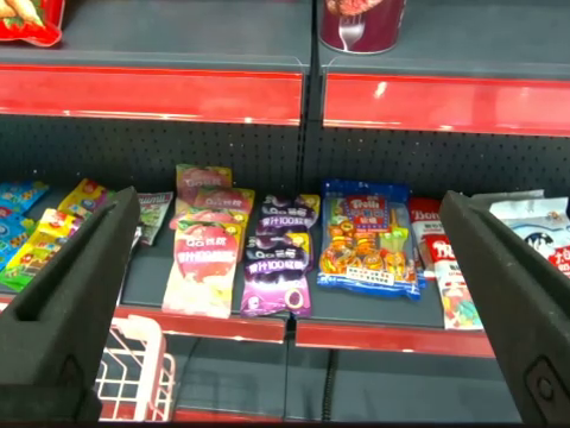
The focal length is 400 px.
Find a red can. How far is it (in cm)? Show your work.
Position in the image: (360, 21)
Edge pixels: (322, 26), (399, 26)
Size in pixels = 399 - 322 = 77 px
Real size ≈ 6.6 cm
Distance from the camera = focal length × real size / size in pixels = 400 × 6.6 / 77 = 34.3 cm
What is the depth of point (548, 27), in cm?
37.7
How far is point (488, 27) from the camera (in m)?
0.376
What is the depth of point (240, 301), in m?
0.627
